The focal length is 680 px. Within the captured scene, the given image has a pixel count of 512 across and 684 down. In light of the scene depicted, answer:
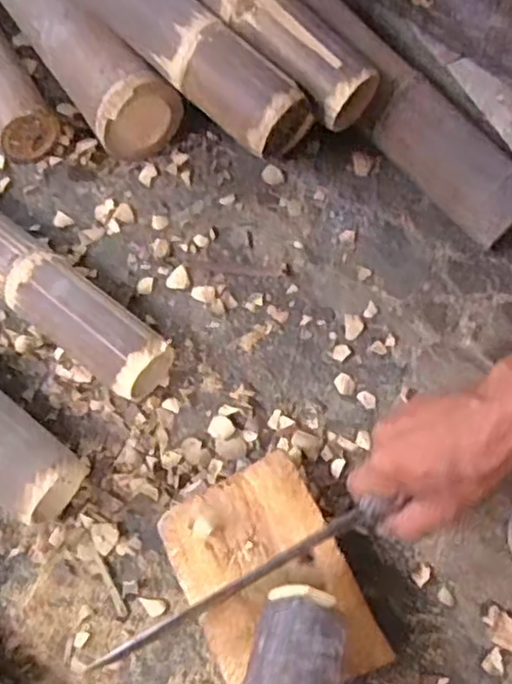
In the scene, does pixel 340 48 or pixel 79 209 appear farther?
pixel 79 209

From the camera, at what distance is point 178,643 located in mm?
497

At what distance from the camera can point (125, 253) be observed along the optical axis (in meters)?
0.623

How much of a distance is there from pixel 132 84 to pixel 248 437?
0.311m

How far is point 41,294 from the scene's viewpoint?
21.30 inches

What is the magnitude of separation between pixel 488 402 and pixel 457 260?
0.758 ft

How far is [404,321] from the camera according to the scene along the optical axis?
23.65 inches

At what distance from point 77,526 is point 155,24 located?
40.7 centimetres

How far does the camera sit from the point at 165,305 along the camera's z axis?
23.82 inches

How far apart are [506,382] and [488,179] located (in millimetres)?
218

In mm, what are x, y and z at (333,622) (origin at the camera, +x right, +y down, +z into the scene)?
(50, 181, 420)

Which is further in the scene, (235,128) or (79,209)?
(79,209)

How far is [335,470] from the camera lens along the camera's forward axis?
546 millimetres

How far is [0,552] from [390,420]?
317 millimetres

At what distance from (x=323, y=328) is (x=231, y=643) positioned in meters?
0.272

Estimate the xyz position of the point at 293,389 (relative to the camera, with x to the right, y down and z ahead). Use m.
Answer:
(0.033, 0.043, 0.577)

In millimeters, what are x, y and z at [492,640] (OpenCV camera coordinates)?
(180, 228, 497)

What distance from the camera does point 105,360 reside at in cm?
52.6

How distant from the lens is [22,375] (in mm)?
576

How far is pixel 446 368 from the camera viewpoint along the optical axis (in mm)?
581
